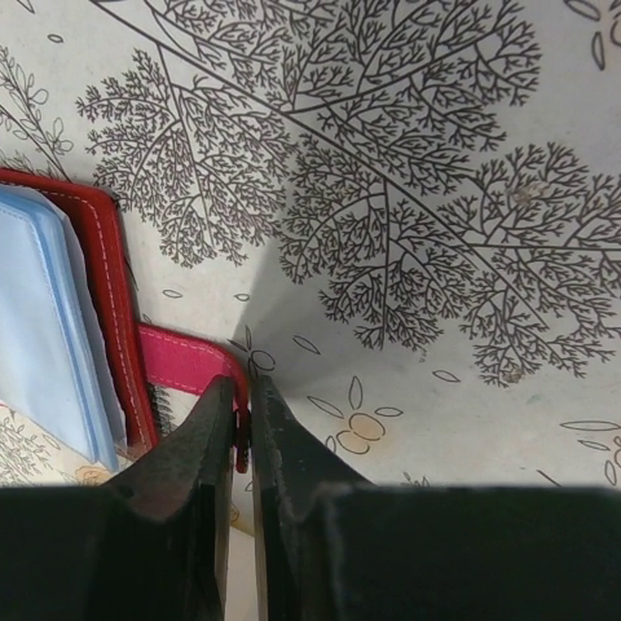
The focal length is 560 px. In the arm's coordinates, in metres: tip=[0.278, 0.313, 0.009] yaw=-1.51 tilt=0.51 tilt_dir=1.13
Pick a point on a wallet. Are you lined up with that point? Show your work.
Wallet: at (158, 356)
Going straight down, the gripper lands at: (250, 375)
Offset right in the image ≈ -0.027 m
Offset up in the image ≈ -0.001 m
Image right, in the arm's axes = (cos(yaw), sin(yaw)) = (cos(-1.51), sin(-1.51)) = (0.061, -0.998)
Image up, in the arm's axes = (-sin(yaw), cos(yaw)) = (0.998, 0.061)
Move = offset right * image right + offset up * image up = -0.027 * (0.061, -0.998) + (-0.001) * (0.998, 0.061) = (-0.003, 0.027) m
Goal = tip + move = (0.278, 0.313) + (-0.003, 0.027) = (0.275, 0.340) m
Distance to move = sqrt((-0.003)^2 + 0.027^2) = 0.027 m
Lined up (within 0.02 m)? 0.027 >= 0.02, so no
